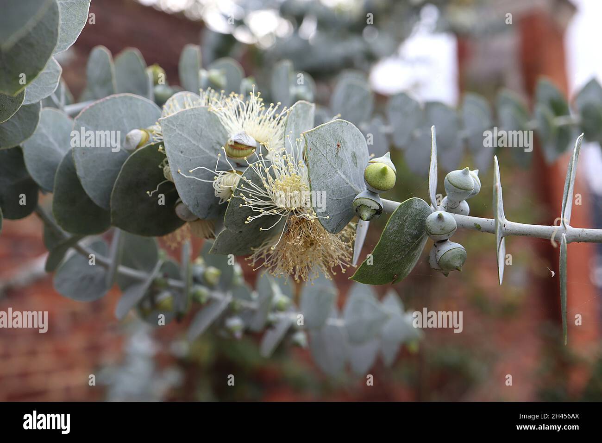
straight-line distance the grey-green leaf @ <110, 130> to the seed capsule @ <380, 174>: 95 millimeters
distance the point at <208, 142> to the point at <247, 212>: 27 millimeters
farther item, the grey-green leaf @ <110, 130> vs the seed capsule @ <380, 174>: The grey-green leaf
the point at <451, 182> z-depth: 213 millimeters
